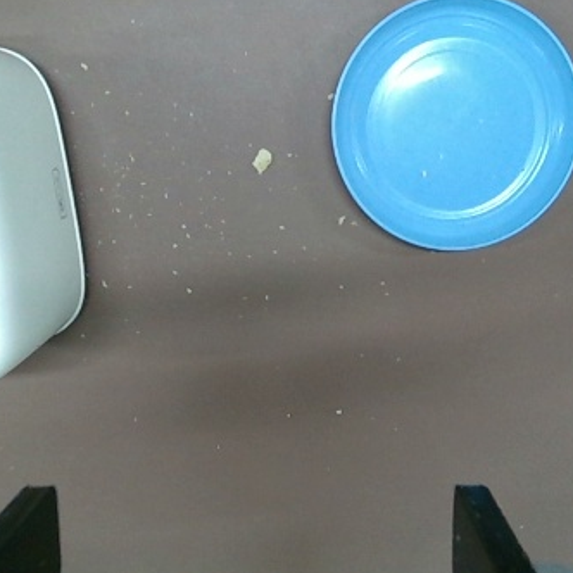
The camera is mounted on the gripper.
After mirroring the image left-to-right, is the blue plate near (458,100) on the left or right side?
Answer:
left
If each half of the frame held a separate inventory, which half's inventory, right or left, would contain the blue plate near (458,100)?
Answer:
right
